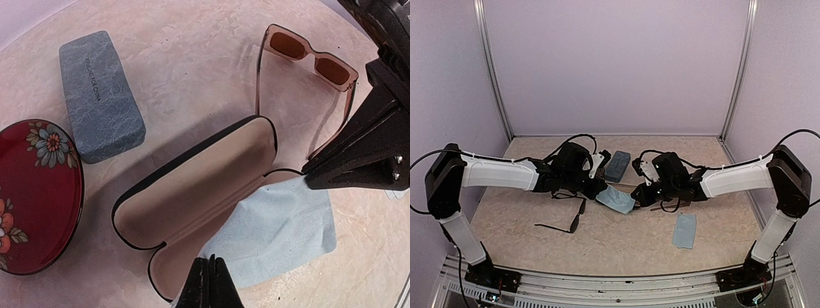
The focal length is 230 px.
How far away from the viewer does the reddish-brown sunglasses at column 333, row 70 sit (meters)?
0.27
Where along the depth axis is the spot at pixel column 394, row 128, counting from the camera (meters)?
0.09
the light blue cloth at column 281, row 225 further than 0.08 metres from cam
Yes.
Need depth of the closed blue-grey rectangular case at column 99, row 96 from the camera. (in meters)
0.20
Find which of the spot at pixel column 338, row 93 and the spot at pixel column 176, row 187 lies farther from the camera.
spot at pixel column 338, row 93
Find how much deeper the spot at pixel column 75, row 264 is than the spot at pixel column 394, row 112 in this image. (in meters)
0.07
